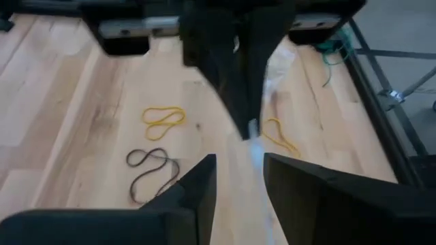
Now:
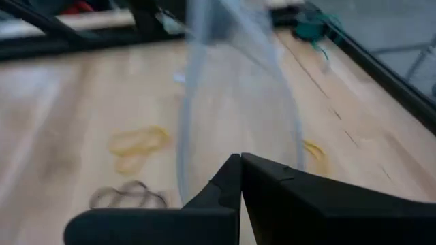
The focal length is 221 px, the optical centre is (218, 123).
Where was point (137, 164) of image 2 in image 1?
[161, 135]
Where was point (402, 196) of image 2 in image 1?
hidden
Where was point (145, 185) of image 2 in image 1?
[166, 152]
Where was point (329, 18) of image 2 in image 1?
[345, 34]
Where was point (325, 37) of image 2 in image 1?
[337, 51]
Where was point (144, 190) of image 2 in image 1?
[164, 156]
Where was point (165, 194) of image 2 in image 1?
[180, 161]
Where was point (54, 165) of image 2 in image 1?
[100, 123]
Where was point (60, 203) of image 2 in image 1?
[105, 153]
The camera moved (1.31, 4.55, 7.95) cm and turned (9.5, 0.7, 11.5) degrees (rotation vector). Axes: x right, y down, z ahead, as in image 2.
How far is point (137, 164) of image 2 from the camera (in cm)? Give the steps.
In image 1: (161, 135)
Lens distortion: small
Corrected for the turn = (161, 135) rotated by (-9.5, -0.7, -11.5) degrees = (164, 184)
Parallax in x = 164 − 137 = 27 px
Pixels from centre = 164 − 218 = -54 px
Depth = (focal length × move right − pixels from centre × move ahead) / parallax = (221 × 1.31 − (-54) × 7.95) / 27 = (289.51 − (-429.3)) / 27 = 718.81 / 27 = 26.6 cm
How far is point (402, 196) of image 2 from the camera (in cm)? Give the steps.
In image 1: hidden, so can't triangulate
Estimated depth ≈ 23.3 cm
